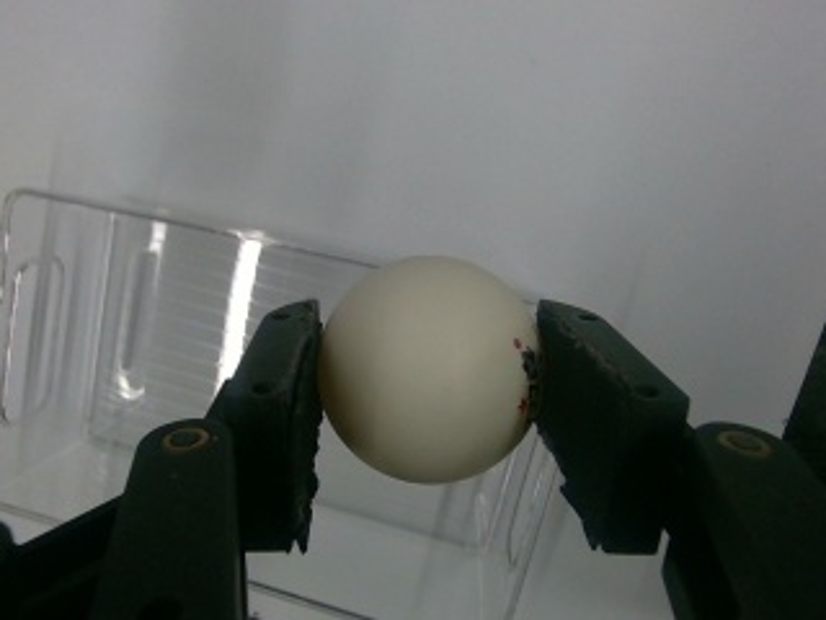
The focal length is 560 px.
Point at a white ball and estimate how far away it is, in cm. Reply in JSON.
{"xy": [429, 342], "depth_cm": 7.9}
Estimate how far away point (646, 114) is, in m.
0.275
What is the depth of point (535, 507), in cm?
32.1
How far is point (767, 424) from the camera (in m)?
0.295
